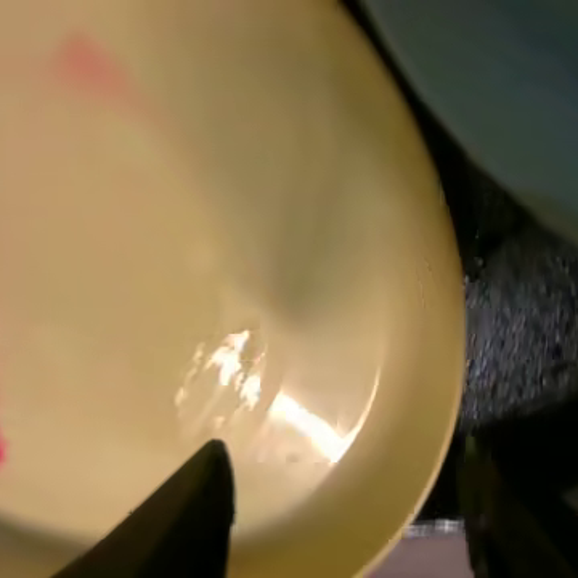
Along the camera's viewing axis, the yellow plate @ (114,241) is 11.3 cm out.
Viewed through the wrist-mounted camera, the yellow plate @ (114,241) is displaced vertically from the gripper's boresight by 3.3 cm up.
Compared with the fingertips, the yellow plate @ (114,241) sits off to the side by 4.8 cm to the left.
